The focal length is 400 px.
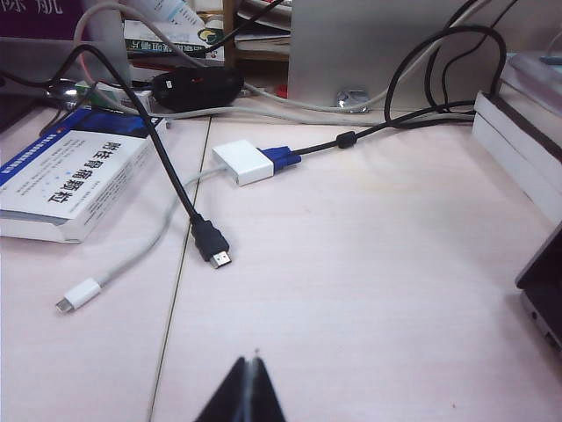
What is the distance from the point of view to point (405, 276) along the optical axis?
0.298m

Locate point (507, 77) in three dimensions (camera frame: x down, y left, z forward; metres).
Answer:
(-0.146, -0.239, 0.437)

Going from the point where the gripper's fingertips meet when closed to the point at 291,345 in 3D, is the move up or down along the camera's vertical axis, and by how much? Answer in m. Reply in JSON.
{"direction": "down", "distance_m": 0.044}

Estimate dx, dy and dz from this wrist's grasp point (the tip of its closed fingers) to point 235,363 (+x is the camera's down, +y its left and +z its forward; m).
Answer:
(0.051, 0.022, 0.139)

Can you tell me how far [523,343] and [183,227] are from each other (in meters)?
0.258

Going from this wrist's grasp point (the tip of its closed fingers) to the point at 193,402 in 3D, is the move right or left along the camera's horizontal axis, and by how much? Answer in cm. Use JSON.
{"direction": "left", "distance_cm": 4.1}

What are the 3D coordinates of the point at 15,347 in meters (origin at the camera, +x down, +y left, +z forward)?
(0.079, 0.160, 0.234)

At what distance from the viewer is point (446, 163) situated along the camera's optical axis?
1.444 feet

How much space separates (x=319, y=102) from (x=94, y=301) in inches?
15.37

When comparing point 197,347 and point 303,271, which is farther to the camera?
point 303,271

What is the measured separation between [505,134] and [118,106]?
0.427 meters

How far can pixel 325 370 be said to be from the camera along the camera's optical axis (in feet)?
0.766

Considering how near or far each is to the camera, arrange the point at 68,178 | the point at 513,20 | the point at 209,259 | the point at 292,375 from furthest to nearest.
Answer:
the point at 513,20 > the point at 68,178 > the point at 209,259 > the point at 292,375

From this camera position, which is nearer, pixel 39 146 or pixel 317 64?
pixel 39 146

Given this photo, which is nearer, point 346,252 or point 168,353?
point 168,353

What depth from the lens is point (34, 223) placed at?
29.5 cm

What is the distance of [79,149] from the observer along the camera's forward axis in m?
0.376

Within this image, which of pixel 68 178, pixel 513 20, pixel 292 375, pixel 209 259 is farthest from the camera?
pixel 513 20

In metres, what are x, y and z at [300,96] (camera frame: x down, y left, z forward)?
(-0.157, -0.017, 0.541)

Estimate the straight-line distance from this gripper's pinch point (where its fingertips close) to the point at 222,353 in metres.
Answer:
0.154

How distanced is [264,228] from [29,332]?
175 millimetres

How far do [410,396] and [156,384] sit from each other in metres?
0.141

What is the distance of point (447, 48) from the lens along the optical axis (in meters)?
0.486

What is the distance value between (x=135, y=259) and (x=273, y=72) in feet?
1.323

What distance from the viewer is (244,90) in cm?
56.8

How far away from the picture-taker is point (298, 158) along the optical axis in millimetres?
410

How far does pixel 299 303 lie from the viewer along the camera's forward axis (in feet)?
0.892
